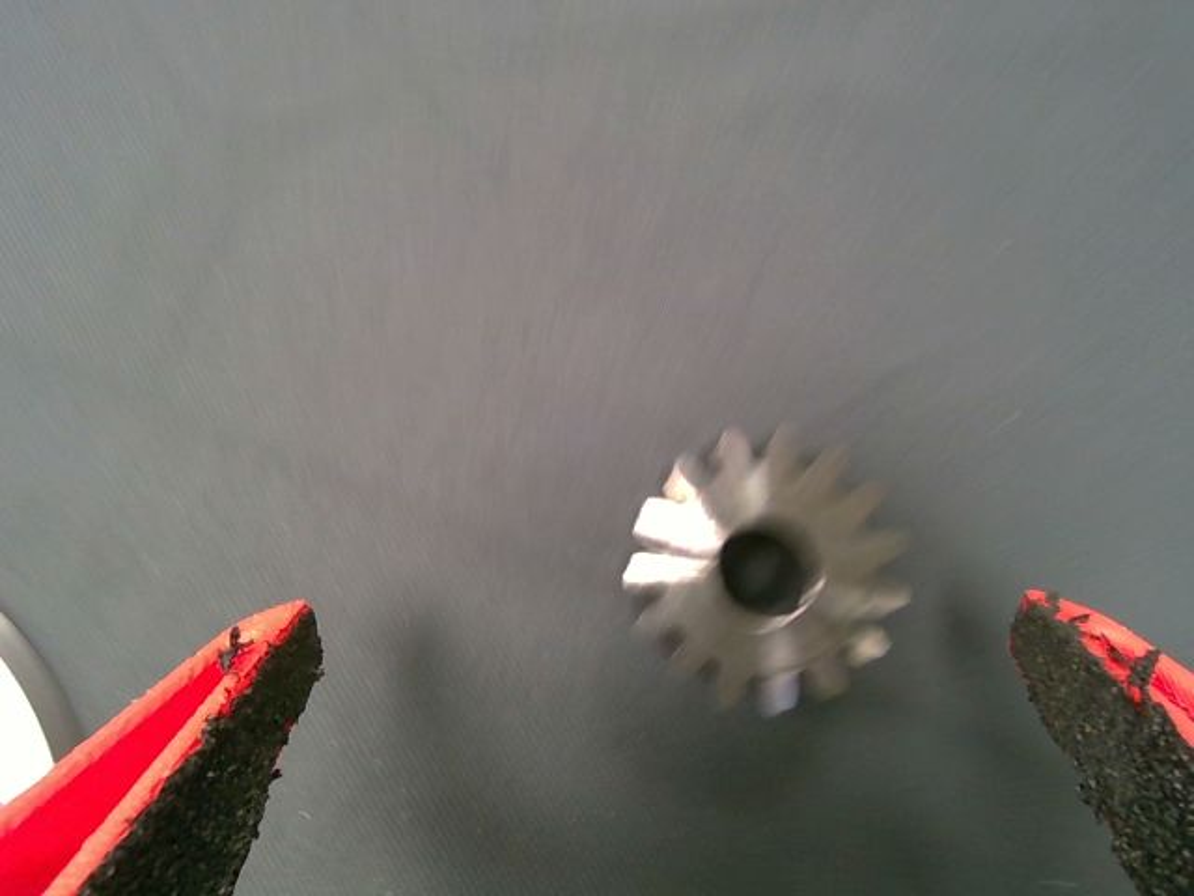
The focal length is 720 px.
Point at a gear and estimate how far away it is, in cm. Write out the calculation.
Position in the image: (797, 602)
Opposite edges: (672, 473), (863, 664)
Size in the image = √((863 - 672)² + (664 - 473)²) = 270 px
True size ≈ 4.1 cm
Depth = focal length × true size / size in the image = 720 × 4.1 / 270 = 10.9 cm
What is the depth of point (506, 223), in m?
0.134
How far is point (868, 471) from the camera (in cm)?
12.5
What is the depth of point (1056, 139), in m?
0.125
